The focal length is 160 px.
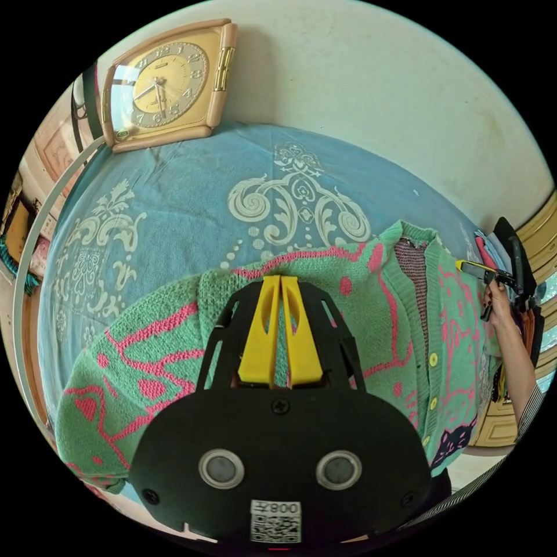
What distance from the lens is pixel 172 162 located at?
0.250 m

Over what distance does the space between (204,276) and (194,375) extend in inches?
4.33

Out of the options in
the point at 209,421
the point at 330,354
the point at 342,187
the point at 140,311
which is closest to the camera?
the point at 209,421

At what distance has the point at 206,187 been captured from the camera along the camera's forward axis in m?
0.243

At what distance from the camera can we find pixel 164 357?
144 millimetres

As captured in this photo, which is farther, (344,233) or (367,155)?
(367,155)

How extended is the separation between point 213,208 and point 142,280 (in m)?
0.155

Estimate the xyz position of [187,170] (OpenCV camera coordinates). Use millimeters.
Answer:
(-185, -226, 248)

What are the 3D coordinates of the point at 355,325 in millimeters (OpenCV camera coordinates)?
(102, 57, 201)

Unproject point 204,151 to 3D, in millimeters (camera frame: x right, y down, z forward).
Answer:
(-170, -296, 270)

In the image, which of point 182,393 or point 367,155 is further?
point 367,155

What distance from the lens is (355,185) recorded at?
1.022ft

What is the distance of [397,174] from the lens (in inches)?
15.38

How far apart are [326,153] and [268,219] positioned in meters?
0.288

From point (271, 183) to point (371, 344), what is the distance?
1.028 ft

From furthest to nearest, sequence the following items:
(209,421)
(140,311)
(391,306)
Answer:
(391,306)
(140,311)
(209,421)

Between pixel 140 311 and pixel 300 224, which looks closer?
pixel 140 311

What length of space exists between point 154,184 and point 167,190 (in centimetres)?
4.6

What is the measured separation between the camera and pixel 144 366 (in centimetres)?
13.6

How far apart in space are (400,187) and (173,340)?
636mm

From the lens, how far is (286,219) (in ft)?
0.817

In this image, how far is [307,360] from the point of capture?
68 mm

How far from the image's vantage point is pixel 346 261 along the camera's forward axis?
8.36 inches
